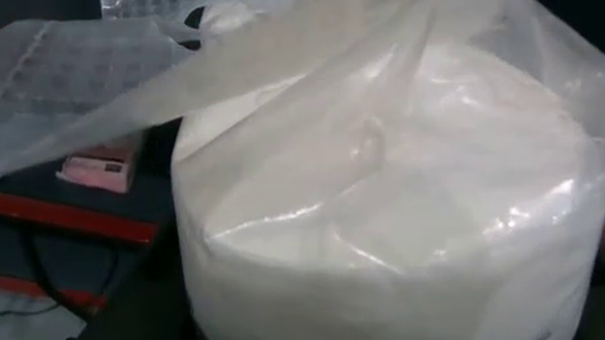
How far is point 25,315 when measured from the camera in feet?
3.58

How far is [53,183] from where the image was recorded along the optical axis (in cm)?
78.4

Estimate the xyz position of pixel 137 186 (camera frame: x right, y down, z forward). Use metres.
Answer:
(-0.300, 0.030, 0.801)

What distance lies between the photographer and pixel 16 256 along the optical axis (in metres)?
1.06

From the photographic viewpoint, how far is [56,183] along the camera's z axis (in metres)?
0.78

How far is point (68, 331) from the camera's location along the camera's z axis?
3.567 feet

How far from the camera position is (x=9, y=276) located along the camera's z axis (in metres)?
1.04

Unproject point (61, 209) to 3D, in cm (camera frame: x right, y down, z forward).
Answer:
(-42.0, 6.9, 77.0)

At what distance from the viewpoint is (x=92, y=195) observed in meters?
0.78

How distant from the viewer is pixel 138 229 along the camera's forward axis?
779 mm

